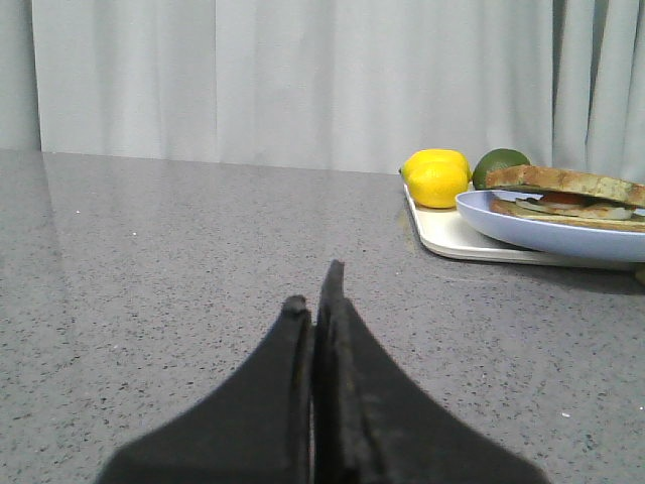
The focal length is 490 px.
The lemon seen at (435, 178) — depth?
22.6 inches

Point (493, 194) — depth?
21.9 inches

Point (398, 161) — depth?
31.0 inches

Point (570, 187) — depth?
17.7 inches

Point (190, 20) — depth?
28.8 inches

